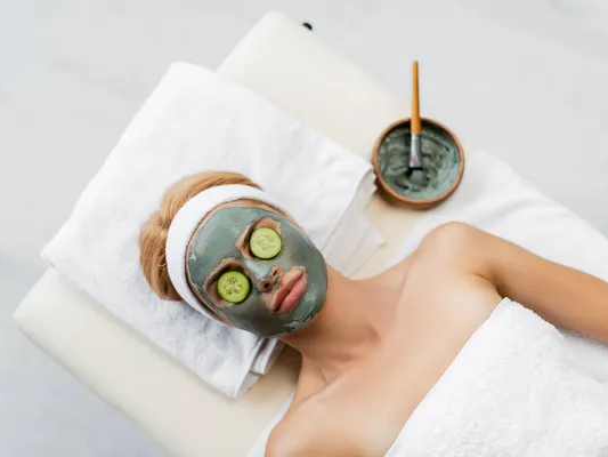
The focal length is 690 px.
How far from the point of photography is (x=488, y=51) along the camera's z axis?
2038 mm

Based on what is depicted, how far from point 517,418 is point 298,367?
0.46 m

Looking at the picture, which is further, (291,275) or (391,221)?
(391,221)

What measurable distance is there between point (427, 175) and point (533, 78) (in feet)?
2.46

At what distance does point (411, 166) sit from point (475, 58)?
756mm

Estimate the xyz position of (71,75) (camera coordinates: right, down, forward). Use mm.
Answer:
(-711, -465, 2105)

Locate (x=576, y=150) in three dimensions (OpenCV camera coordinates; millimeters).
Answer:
(778, -223, 1966)

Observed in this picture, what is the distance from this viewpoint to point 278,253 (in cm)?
113

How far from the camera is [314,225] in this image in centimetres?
140

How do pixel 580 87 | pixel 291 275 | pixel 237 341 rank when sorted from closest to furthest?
1. pixel 291 275
2. pixel 237 341
3. pixel 580 87

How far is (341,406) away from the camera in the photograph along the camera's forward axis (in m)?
1.24

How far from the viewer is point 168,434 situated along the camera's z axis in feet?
4.55

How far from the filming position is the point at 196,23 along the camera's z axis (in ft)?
6.96

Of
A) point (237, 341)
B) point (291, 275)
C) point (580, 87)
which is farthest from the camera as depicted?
point (580, 87)

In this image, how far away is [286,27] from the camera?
1.54m

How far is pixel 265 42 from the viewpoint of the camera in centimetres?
153

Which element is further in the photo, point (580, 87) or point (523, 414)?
point (580, 87)

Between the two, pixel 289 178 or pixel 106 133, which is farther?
pixel 106 133

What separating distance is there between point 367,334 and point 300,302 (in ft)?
0.69

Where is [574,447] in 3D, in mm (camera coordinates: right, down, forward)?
(447, 361, 1139)

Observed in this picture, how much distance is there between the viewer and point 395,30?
2082 mm

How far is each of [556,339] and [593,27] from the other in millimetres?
1206

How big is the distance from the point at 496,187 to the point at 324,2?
96 centimetres
